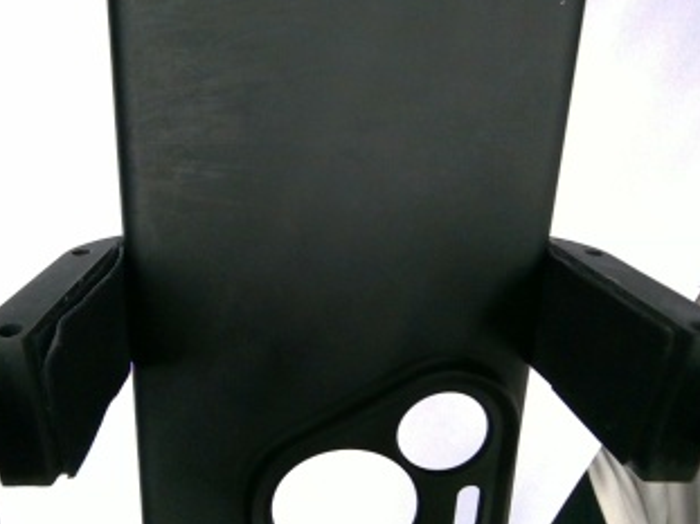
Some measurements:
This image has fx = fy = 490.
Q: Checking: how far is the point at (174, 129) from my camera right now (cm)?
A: 7.0 centimeters
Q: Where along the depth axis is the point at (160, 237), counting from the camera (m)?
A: 0.074 meters
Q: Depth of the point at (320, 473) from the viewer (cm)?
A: 23.5 centimeters
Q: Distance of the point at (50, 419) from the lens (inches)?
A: 2.4 inches
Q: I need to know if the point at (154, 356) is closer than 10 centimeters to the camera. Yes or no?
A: yes
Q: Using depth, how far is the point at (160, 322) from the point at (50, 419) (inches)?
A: 0.9 inches
